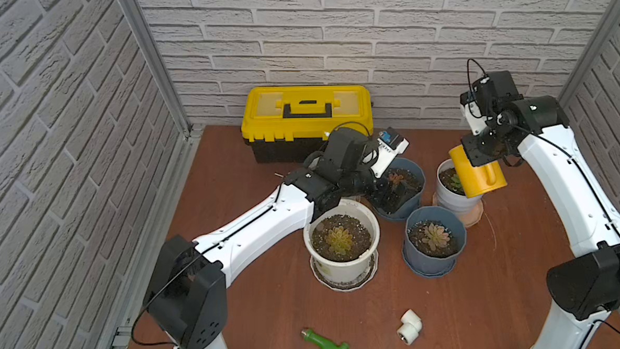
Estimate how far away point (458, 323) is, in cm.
85.4
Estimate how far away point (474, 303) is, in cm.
87.4
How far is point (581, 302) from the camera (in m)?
0.491
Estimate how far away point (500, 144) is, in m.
0.633
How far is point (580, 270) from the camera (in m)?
0.482
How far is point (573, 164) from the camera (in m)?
0.519
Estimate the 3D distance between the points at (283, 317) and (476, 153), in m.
0.551
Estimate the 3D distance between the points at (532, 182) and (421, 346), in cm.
58.2
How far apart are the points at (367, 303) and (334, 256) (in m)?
0.144
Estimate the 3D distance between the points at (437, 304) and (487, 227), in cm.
26.1
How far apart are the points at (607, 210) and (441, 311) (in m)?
0.482
